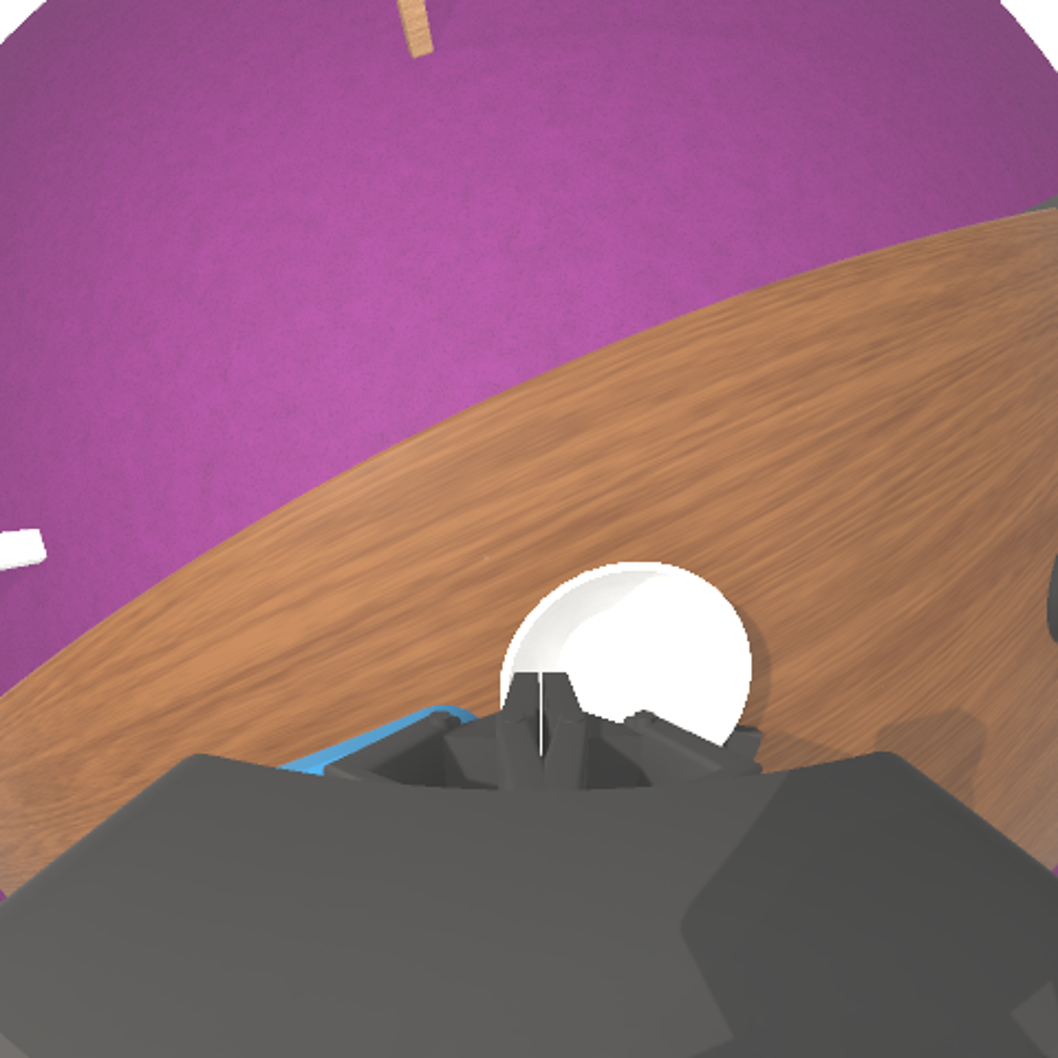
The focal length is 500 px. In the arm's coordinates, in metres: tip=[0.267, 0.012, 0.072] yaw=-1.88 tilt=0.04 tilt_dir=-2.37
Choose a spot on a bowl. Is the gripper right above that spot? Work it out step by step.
Bowl: pixel (640, 646)
Where the gripper would land: (533, 644)
Offset right in the picture ≈ 0.046 m
Offset up in the picture ≈ -0.006 m
Picture right, in the arm's axes = (cos(yaw), sin(yaw)) = (cos(-1.88), sin(-1.88)) = (-0.304, -0.953)
Picture up, in the arm's axes = (-sin(yaw), cos(yaw)) = (0.953, -0.304)
Move = offset right * picture right + offset up * picture up = 0.046 * (-0.304, -0.953) + (-0.006) * (0.953, -0.304) = (-0.020, -0.042) m
Target = tip + move = (0.267, 0.012) + (-0.020, -0.042) = (0.247, -0.030) m
Distance to move = sqrt((-0.020)^2 + (-0.042)^2) = 0.047 m
Lined up (within 0.02 m)? 0.047 >= 0.02, so no
